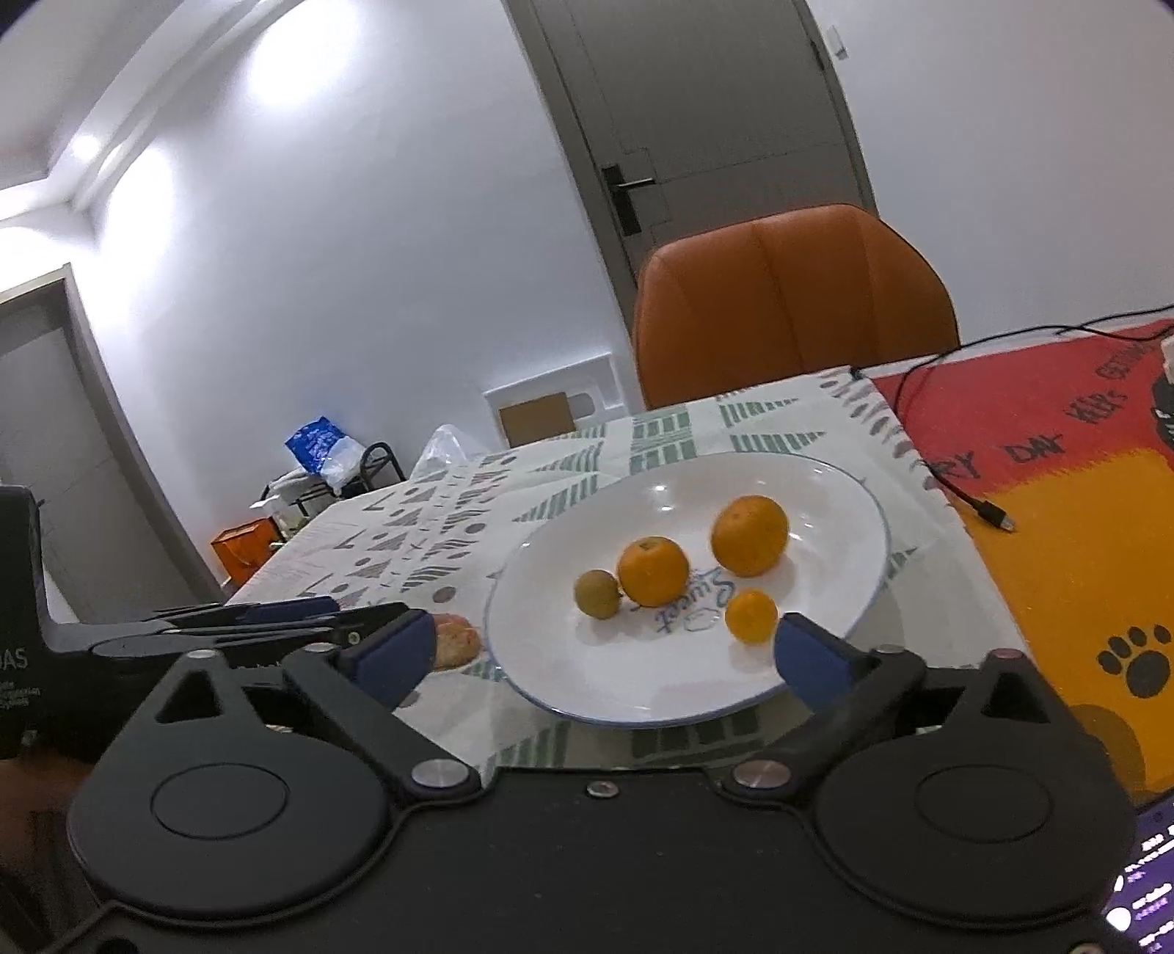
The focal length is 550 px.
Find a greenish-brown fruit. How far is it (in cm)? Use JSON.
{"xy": [597, 591], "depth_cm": 28.5}
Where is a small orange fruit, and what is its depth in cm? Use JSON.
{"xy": [751, 616], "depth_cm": 23.7}
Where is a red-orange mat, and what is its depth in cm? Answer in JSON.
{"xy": [1065, 514], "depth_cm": 23.2}
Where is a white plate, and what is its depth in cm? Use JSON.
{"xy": [845, 506], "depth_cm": 26.4}
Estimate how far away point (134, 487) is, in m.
2.037
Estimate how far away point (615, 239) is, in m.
1.584
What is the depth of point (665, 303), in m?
0.727
